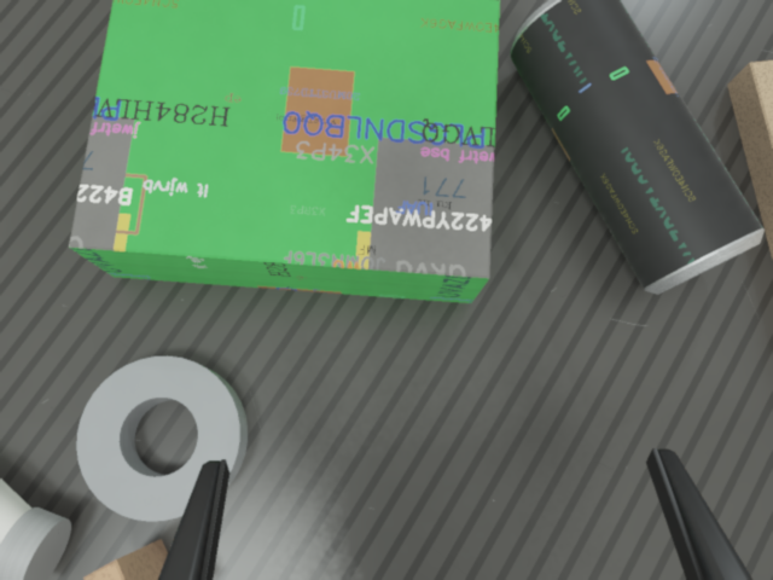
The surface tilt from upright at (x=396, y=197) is 90 degrees.
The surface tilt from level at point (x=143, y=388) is 0 degrees.
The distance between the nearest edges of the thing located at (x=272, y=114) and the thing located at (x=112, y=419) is 3.6 cm.
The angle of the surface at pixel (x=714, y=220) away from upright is 86 degrees.
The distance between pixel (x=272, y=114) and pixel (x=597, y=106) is 13.6 cm.
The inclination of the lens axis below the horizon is 77 degrees.
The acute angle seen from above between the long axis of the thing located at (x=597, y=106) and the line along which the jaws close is 65 degrees.
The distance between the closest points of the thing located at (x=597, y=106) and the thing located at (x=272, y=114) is 1.0 cm.
